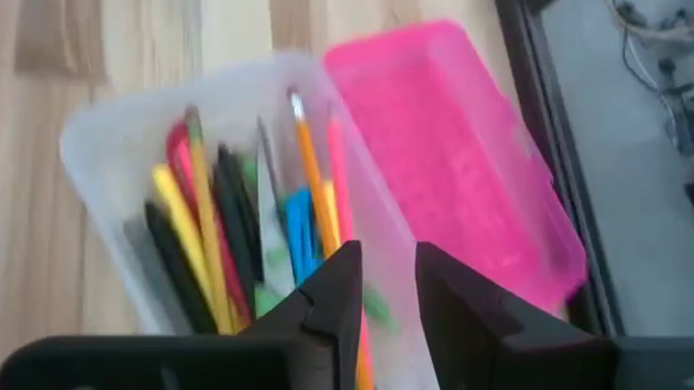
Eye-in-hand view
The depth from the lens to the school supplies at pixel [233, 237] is nineteen centimetres.
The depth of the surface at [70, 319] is seventeen centimetres.
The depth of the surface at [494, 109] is twenty-nine centimetres.
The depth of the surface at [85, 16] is twenty-one centimetres.
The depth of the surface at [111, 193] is nineteen centimetres.
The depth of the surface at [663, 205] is one hundred ninety-one centimetres.
